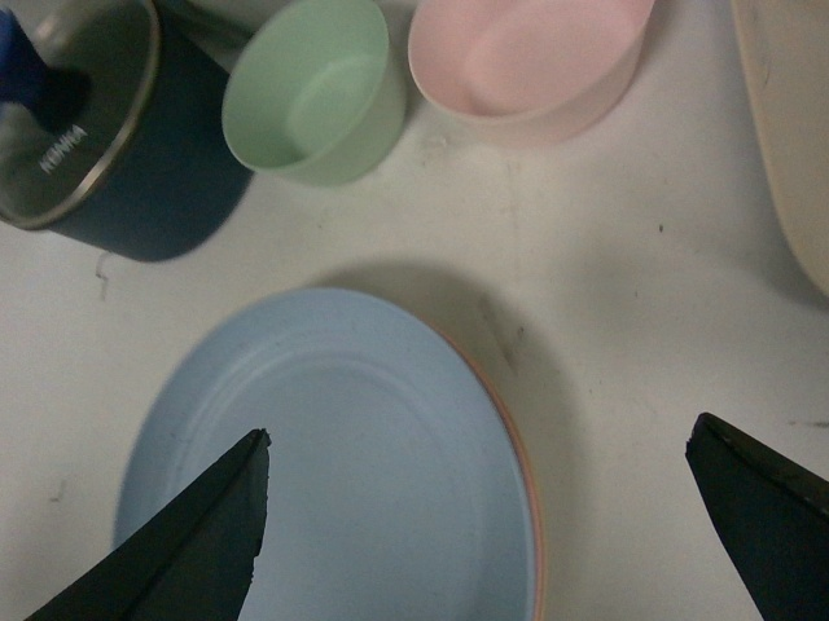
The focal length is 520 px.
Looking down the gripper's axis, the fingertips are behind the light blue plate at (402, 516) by 8.3 cm.
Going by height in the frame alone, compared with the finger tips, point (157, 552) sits lower.
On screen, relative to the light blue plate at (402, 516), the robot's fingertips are higher.
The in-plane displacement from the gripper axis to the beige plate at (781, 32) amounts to 14.8 cm right and 6.5 cm up.
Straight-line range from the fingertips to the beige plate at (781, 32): 23.8 cm.
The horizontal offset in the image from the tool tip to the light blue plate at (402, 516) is 1.4 cm left.
